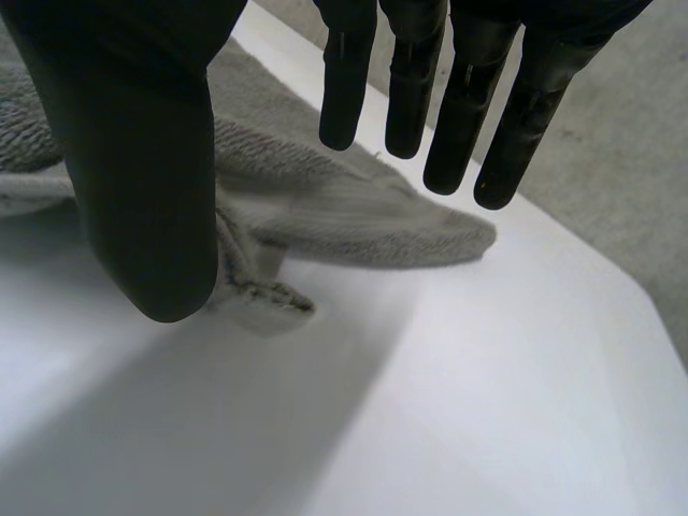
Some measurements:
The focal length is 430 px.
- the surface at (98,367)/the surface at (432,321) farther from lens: surface at (432,321)
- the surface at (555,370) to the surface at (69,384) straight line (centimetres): 29.4
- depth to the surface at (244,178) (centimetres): 24.7
